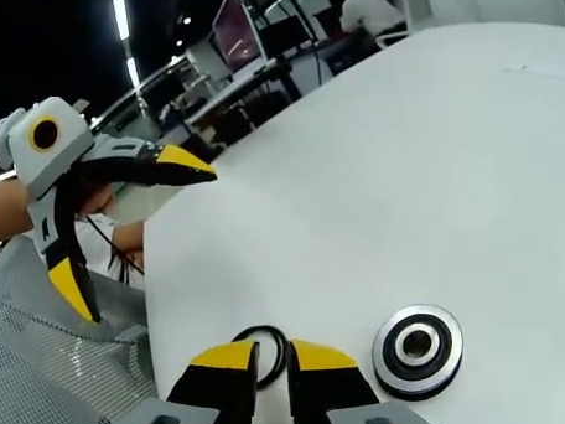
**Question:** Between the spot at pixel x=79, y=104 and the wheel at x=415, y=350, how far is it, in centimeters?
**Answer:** They're about 428.1 cm apart.

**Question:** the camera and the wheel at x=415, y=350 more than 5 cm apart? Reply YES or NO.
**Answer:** YES.

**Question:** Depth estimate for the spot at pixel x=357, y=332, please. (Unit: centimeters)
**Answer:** Close to 13.1 cm.

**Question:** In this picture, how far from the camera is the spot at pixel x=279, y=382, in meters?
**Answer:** The depth is 0.128 m.

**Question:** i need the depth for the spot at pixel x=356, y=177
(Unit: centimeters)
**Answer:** It's about 24.1 cm away.

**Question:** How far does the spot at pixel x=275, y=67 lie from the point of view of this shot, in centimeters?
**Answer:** It's about 56.9 cm away.

